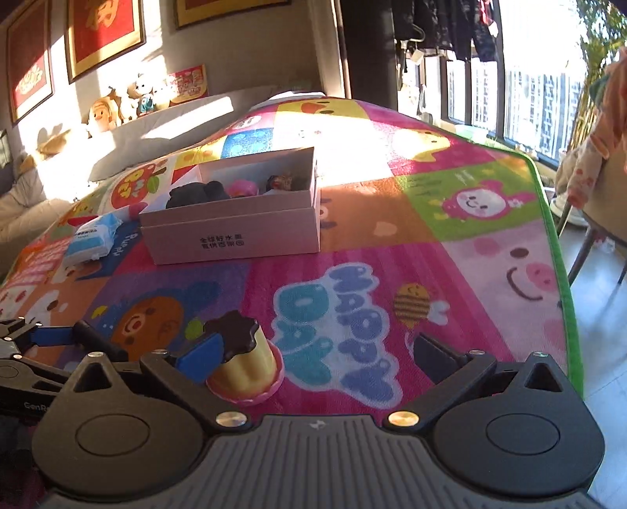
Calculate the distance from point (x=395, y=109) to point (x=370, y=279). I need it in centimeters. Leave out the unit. 131.8
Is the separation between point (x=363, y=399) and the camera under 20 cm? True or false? true
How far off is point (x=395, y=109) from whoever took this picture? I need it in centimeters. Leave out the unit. 126.5
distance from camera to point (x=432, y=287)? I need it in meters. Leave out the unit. 0.238
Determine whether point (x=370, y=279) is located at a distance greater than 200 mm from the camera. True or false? true
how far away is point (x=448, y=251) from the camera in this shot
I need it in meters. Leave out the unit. 0.276
